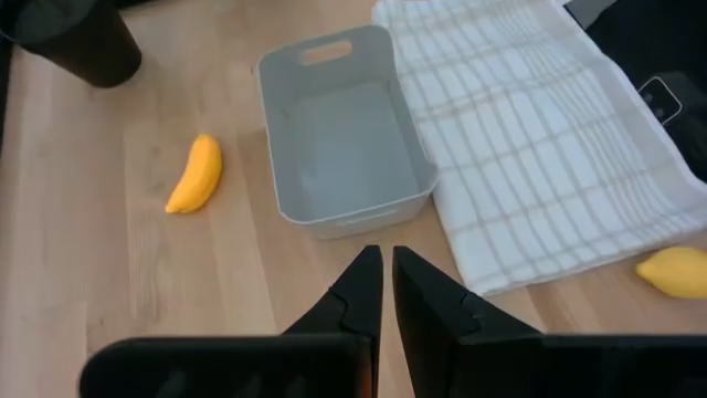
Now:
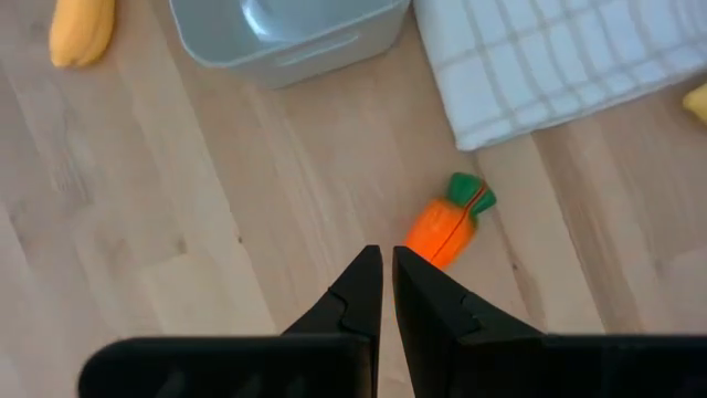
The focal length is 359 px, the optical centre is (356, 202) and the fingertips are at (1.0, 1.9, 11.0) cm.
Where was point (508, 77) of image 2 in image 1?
[503, 245]
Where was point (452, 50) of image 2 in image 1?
[460, 222]
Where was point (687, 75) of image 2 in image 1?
[634, 252]
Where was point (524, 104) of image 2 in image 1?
[516, 265]
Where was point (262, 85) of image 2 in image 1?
[318, 236]
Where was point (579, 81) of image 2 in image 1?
[556, 250]
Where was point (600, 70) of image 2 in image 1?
[570, 244]
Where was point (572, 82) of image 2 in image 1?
[551, 251]
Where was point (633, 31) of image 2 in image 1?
[589, 220]
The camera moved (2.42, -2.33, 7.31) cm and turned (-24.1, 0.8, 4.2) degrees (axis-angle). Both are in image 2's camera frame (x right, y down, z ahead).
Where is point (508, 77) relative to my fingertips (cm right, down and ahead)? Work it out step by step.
In image 1: (503, 245)
Lens distortion: small
Corrected for the turn = (503, 245) rotated by (24.1, -0.8, -4.2) degrees = (501, 79)
Shift in x = 501 - 508 = -7 px, too small to triangulate
Estimated depth ~ 24.0 cm
Right of the camera = (x - centre x) * depth / focal length = (508 - 356) * 24.0 / 359 = 10.2 cm
Down from the camera = (y - centre y) * depth / focal length = (77 - 202) * 24.0 / 359 = -8.4 cm
Offset = (right, down, depth) - fingertips = (10.2, -8.4, 24.0) - (1.0, 1.9, 11.0) = (9.2, -10.3, 13.0) cm
Between the fingers? no
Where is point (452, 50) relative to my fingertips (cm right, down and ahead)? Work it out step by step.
In image 1: (460, 222)
Lens distortion: small
Corrected for the turn = (460, 222) rotated by (24.1, -0.8, -4.2) degrees = (457, 57)
Shift in y = 57 - 50 = 7 px, too small to triangulate
Estimated depth ~ 24.0 cm
Right of the camera = (x - centre x) * depth / focal length = (452 - 356) * 24.0 / 359 = 6.4 cm
Down from the camera = (y - centre y) * depth / focal length = (50 - 202) * 24.0 / 359 = -10.2 cm
Offset = (right, down, depth) - fingertips = (6.4, -10.2, 24.0) - (1.0, 1.9, 11.0) = (5.4, -12.1, 13.0) cm
Between the fingers? no
